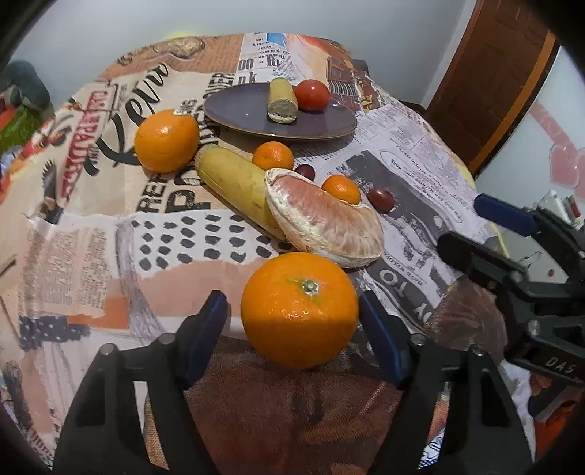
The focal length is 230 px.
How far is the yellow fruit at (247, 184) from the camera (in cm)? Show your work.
Real size ≈ 3.4 cm
Endpoints: (232, 206), (260, 168)
Size in the image = √((260 − 232)² + (206 − 168)²) = 47 px
Depth = focal length × real size / size in the image = 230 × 3.4 / 47 = 16.6 cm
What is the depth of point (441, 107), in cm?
149.9
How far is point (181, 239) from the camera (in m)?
0.152
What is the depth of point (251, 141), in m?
0.220
